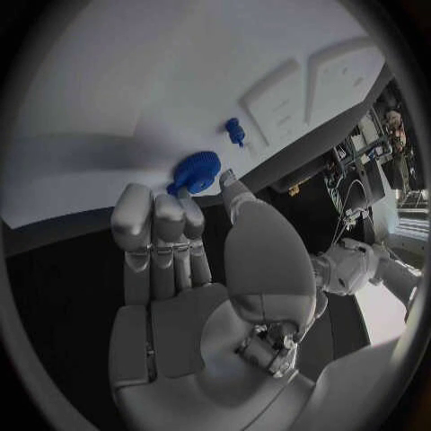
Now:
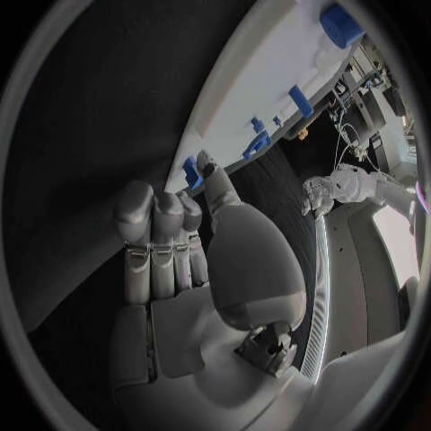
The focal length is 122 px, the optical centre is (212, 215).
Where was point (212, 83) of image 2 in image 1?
out of view
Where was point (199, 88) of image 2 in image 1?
out of view
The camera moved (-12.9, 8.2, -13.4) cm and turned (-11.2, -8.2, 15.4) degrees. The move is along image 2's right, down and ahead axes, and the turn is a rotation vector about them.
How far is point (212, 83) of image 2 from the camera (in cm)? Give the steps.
In image 1: out of view, so can't triangulate
Depth ≈ 6.3 cm
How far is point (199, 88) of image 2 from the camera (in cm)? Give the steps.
In image 1: out of view, so can't triangulate
Depth ≈ 7.0 cm
